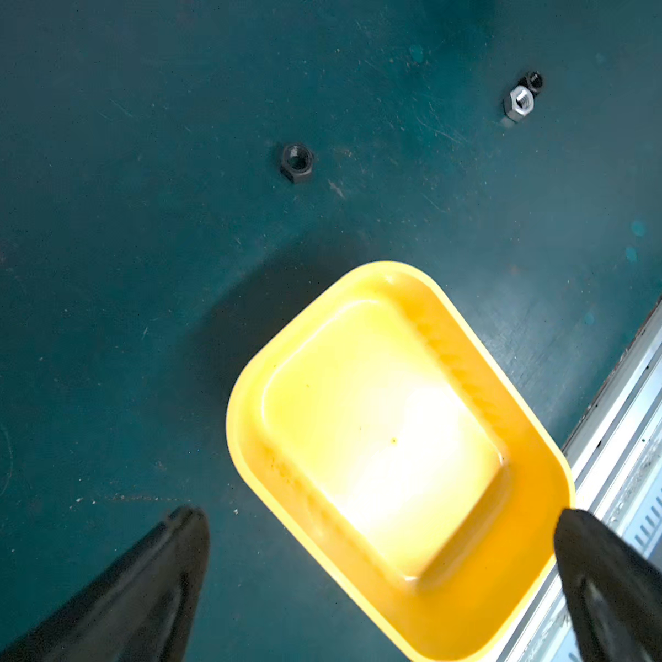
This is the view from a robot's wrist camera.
Which direction, right or left, gets the silver nut at (520, 103) over to the yellow-orange storage box at (373, 430)?
A: left B: right
A
Given the yellow-orange storage box at (373, 430), is the silver nut at (520, 103) down or up from it in the picture?
A: up B: down
A
